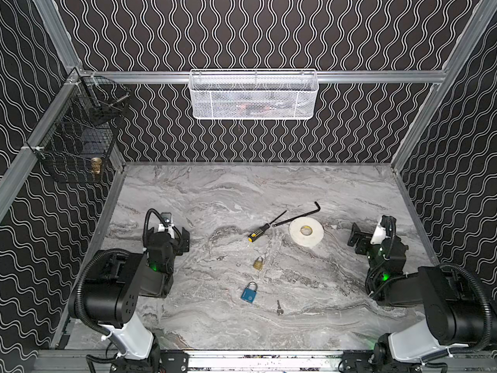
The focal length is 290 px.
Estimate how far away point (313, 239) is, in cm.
99.4
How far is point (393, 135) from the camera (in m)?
1.151
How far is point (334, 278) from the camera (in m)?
0.916
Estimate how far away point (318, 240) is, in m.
0.994
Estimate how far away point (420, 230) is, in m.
1.076
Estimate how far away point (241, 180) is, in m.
1.169
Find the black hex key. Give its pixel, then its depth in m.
(316, 203), 1.096 m
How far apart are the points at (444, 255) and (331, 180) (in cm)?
45.8
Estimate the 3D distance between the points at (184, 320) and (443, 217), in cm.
89.6
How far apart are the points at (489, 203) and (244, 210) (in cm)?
72.1
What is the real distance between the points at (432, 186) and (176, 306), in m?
0.953
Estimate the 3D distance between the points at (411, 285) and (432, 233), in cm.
54.5
